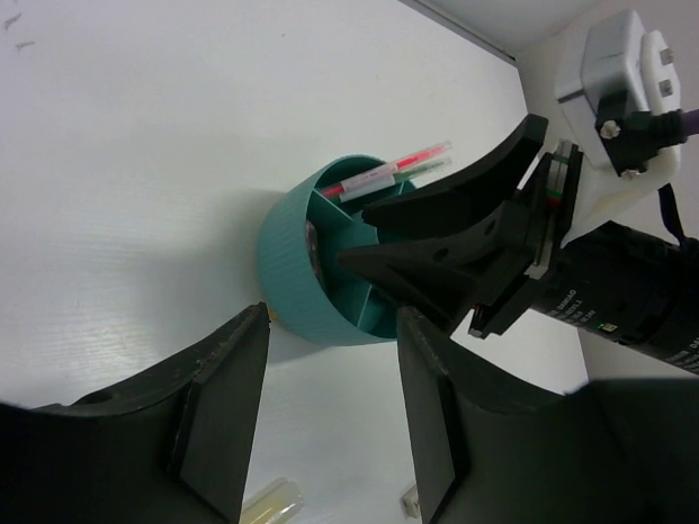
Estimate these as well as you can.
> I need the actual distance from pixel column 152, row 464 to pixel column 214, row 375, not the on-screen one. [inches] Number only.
1.1
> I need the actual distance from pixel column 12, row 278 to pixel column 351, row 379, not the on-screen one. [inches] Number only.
10.6
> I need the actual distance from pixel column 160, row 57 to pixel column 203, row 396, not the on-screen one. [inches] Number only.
14.4
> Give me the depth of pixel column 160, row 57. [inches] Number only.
14.4
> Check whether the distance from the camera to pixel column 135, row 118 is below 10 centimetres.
no
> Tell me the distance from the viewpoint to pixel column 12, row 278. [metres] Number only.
0.267
